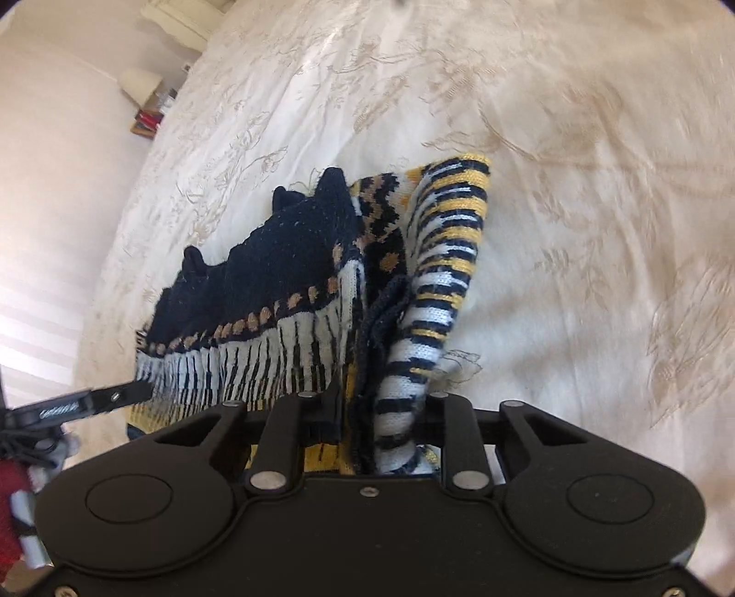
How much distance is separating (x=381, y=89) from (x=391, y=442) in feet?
0.802

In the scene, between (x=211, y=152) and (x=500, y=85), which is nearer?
(x=500, y=85)

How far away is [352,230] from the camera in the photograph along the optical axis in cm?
16.6

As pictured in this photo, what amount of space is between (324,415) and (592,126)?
0.152 metres

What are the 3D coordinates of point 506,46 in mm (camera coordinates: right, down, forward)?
(85, -165, 159)

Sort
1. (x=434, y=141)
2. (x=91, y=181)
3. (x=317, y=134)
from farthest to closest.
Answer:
1. (x=91, y=181)
2. (x=317, y=134)
3. (x=434, y=141)

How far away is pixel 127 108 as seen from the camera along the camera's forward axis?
3.917 ft

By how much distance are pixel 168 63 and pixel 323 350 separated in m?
1.839

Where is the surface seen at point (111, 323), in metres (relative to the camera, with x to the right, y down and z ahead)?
(-0.480, 0.033, 0.494)

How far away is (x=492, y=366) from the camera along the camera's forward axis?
0.416 feet

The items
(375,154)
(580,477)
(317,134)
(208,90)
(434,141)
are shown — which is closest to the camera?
(580,477)

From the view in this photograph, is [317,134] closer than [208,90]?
Yes

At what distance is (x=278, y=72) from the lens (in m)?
0.398

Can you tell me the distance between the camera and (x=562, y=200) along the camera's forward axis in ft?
0.391

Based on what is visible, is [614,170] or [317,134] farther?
[317,134]

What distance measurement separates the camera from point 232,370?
214 mm

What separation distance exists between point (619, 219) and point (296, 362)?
16.8 centimetres

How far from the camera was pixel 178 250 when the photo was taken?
0.392 metres

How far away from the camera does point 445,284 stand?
0.382ft

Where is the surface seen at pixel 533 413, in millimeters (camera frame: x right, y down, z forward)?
(43, 29, 81)

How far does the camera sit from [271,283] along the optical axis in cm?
20.8

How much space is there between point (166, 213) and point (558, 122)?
21.74 inches

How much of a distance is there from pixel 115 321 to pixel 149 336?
25.2cm
